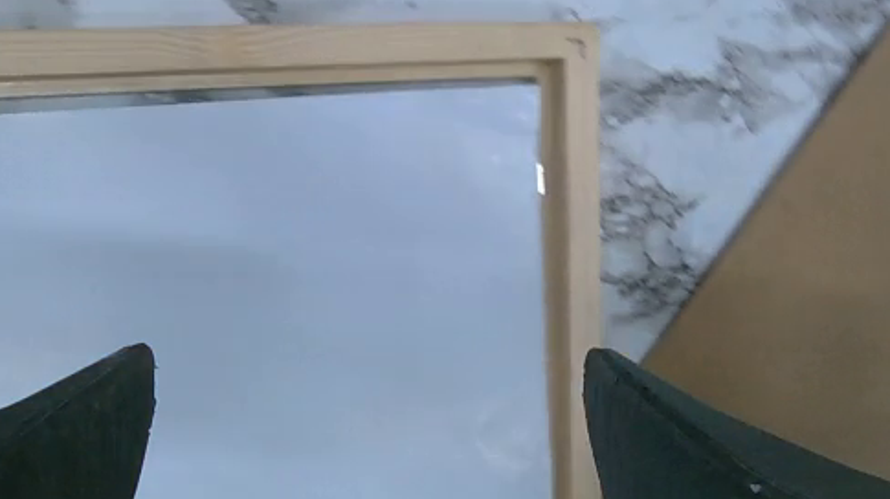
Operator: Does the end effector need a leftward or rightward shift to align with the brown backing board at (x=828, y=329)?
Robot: right
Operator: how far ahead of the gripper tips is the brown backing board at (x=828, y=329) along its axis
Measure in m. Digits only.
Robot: 0.134
